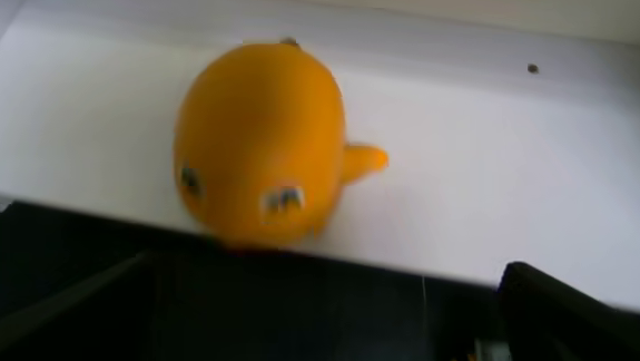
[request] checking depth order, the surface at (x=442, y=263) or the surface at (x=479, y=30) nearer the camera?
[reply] the surface at (x=442, y=263)
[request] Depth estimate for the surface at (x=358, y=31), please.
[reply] 27.5 centimetres
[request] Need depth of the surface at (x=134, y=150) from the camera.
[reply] 23.6 centimetres
